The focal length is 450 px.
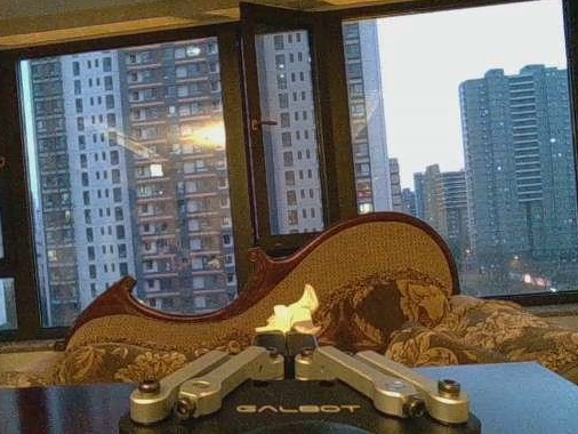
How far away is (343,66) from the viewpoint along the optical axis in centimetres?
240.6

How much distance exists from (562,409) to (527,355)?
1.871 ft

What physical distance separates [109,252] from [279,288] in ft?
3.867

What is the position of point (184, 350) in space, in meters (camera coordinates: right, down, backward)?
(-0.367, 0.469, -1.535)

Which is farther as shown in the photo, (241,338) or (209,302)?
(209,302)

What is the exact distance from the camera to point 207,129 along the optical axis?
7.910ft

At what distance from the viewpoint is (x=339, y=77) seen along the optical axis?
94.46 inches

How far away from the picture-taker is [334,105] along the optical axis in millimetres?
2387

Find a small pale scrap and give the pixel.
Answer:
(292, 310)

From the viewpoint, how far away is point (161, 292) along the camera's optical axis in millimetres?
2386

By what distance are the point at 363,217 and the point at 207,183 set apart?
102.0cm

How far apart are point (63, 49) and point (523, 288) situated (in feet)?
9.083

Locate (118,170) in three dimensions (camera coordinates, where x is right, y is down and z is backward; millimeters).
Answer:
(-932, -254, -2401)

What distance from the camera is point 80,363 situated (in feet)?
4.719

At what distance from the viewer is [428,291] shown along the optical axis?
1431mm

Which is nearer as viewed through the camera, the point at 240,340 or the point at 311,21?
the point at 240,340

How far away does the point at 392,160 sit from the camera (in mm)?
2398
